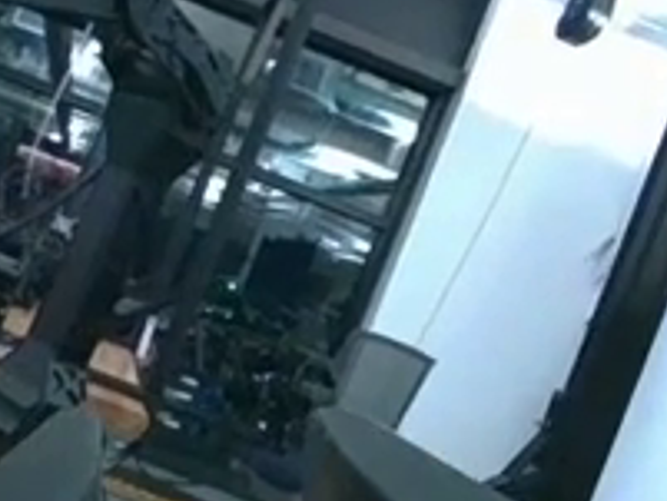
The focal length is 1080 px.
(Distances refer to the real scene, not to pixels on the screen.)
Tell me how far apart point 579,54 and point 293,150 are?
3.995 feet

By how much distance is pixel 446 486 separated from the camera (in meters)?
0.088

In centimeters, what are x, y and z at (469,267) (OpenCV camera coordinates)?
(52.7, 7.2, 460.4)

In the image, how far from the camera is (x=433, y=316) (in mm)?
4547

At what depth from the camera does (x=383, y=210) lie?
4.686 metres

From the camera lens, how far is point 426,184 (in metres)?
4.638

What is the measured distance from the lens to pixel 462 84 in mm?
4729

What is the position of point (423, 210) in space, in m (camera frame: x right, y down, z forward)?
(0.344, -0.161, 4.629)

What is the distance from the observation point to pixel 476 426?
14.695ft

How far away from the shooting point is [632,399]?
80.6cm

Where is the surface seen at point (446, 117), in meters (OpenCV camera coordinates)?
(0.442, -0.550, 4.692)

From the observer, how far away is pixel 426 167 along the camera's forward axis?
15.361ft

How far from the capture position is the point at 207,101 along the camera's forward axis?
2.481 feet
